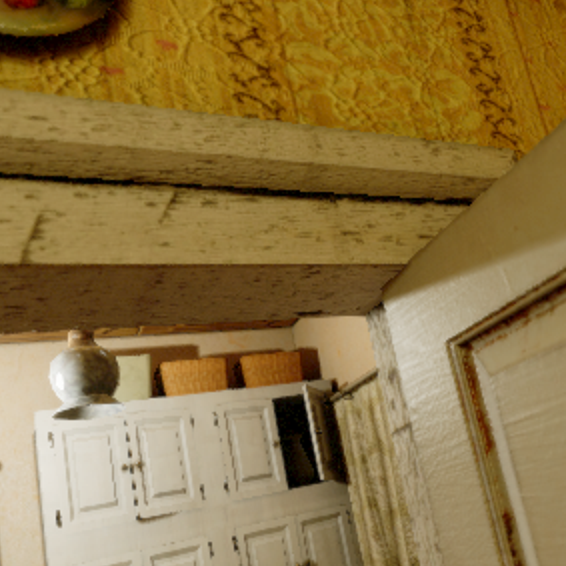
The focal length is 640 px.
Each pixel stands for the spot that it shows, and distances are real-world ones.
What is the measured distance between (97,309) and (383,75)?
1.99ft

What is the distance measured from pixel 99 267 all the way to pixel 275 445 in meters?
2.32

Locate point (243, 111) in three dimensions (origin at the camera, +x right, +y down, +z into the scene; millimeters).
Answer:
(-47, -246, 1004)

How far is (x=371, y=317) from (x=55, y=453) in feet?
6.65

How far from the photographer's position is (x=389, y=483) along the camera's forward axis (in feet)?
8.27

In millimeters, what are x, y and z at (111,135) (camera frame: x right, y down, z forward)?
(-188, -167, 831)

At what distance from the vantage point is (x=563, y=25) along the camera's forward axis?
139 centimetres

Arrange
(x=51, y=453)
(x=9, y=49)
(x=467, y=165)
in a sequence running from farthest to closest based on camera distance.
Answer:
1. (x=51, y=453)
2. (x=467, y=165)
3. (x=9, y=49)

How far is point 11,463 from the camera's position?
10.3ft

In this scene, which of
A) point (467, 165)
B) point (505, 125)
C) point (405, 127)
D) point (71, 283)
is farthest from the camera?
point (505, 125)

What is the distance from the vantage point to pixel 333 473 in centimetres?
295

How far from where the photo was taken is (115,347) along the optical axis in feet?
11.5

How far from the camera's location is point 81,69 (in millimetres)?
947

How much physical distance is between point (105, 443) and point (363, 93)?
7.07ft

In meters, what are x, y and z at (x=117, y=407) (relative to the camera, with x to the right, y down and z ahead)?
(-0.52, 0.42, 2.22)

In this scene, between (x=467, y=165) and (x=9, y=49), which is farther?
(x=467, y=165)

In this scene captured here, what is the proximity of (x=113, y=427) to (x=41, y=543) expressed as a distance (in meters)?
0.68

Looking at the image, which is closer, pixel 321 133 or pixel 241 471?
pixel 321 133

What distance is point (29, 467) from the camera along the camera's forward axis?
3.16 m

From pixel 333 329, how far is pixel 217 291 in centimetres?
239

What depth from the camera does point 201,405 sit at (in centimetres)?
300

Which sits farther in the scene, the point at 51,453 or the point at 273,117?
the point at 51,453

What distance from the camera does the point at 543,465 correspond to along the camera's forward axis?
673 millimetres
